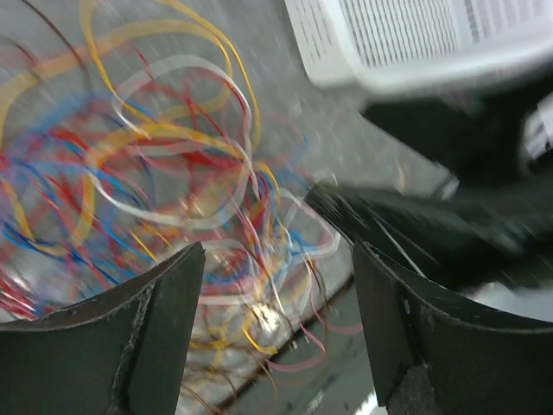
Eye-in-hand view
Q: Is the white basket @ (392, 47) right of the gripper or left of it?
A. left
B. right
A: B. right
